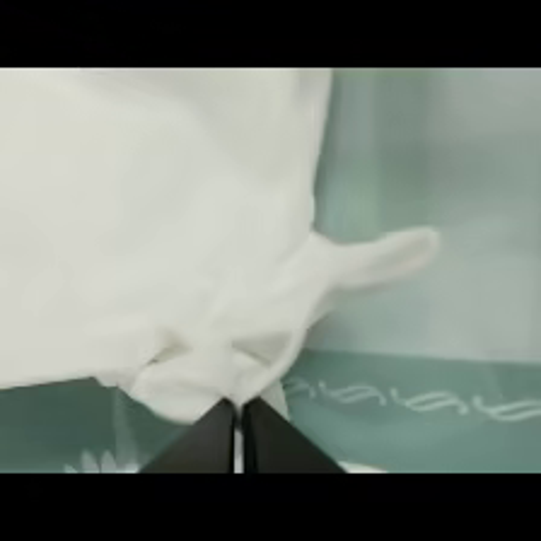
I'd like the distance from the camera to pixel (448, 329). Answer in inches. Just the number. 9.2
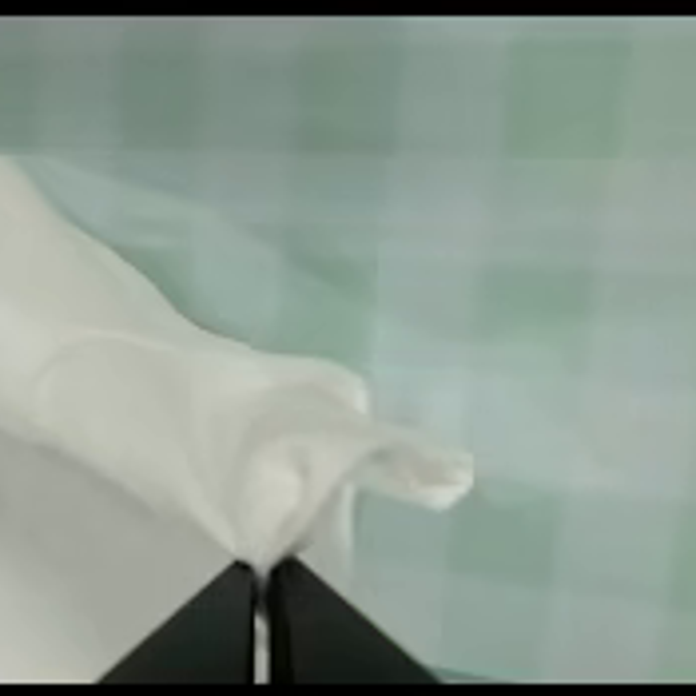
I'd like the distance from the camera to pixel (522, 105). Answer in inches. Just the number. 13.4
